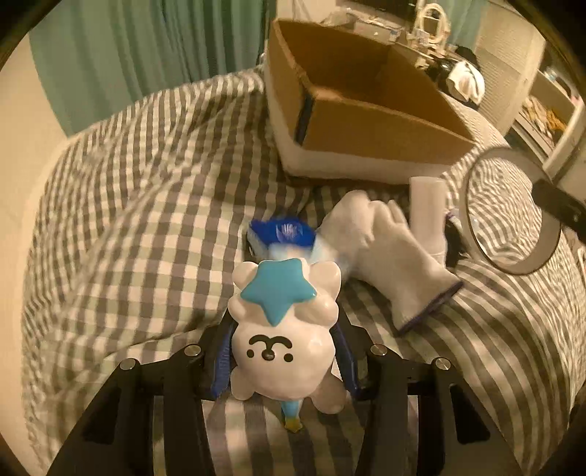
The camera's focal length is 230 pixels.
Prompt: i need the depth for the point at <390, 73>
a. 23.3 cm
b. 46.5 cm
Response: a

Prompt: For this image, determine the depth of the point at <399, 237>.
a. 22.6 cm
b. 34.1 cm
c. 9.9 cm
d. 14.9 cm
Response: d

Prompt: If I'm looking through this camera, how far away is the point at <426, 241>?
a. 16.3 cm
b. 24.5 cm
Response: a

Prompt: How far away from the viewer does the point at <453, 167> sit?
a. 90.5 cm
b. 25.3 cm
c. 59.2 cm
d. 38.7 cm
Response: b

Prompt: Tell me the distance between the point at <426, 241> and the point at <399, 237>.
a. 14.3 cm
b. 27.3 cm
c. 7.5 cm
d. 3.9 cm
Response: d

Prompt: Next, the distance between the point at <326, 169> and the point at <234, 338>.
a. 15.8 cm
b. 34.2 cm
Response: a

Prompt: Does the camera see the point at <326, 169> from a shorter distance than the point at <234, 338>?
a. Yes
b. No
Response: b

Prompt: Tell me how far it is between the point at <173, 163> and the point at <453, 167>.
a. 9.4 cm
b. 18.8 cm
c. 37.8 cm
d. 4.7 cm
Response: c

